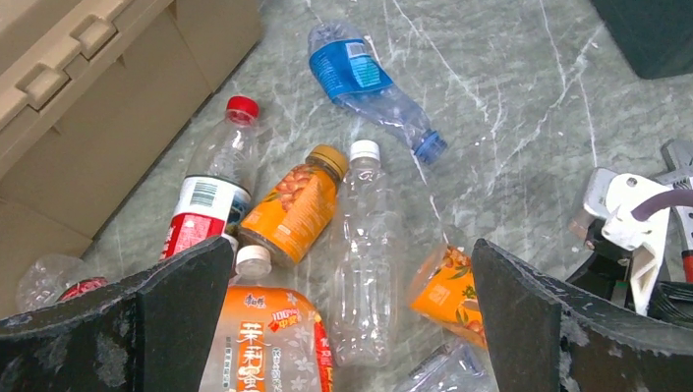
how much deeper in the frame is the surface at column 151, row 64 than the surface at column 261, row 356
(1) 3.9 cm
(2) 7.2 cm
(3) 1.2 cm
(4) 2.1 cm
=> (2) 7.2 cm
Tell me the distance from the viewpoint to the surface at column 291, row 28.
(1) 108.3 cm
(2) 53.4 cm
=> (2) 53.4 cm
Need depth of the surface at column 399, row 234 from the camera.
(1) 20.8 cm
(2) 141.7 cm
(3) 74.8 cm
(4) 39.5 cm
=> (4) 39.5 cm
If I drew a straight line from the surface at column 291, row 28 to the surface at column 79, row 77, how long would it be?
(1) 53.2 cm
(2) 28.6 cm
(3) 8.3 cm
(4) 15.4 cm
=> (2) 28.6 cm
